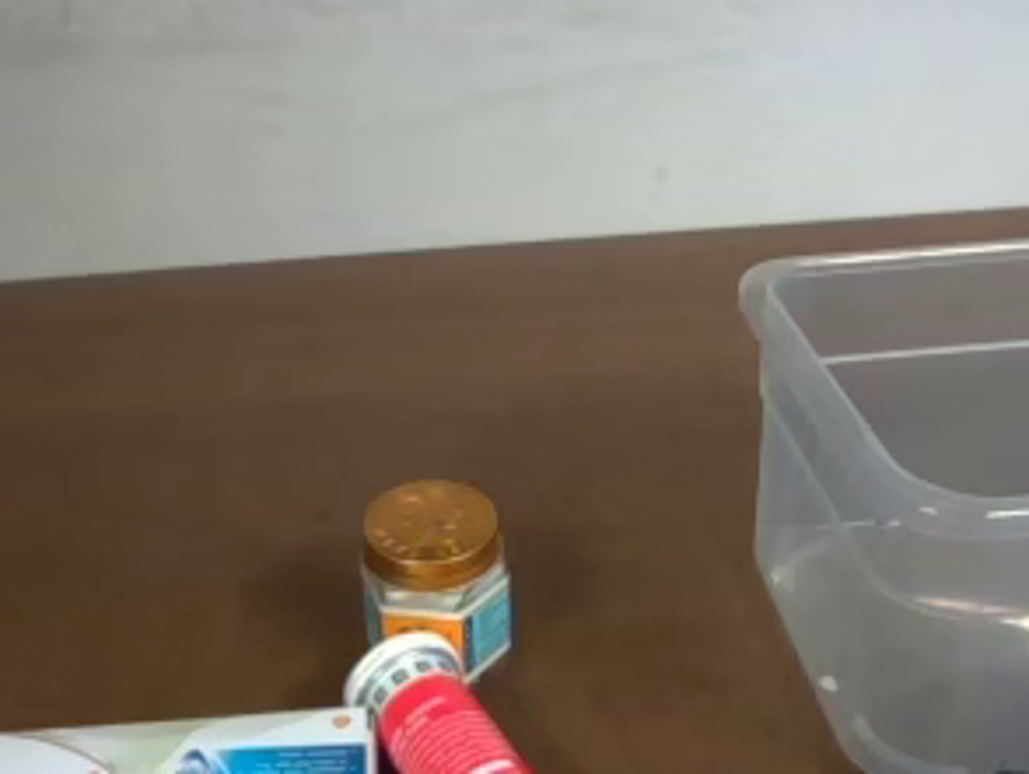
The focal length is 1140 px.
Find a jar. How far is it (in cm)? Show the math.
Position in the image: (435, 576)
Endpoints: (365, 579), (509, 579)
Size in the image = 509 - 365 = 144 px
True size ≈ 4.1 cm
Depth = focal length × true size / size in the image = 1140 × 4.1 / 144 = 32.5 cm
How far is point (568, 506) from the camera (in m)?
0.42
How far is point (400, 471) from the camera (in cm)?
44.3
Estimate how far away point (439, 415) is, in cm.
47.5
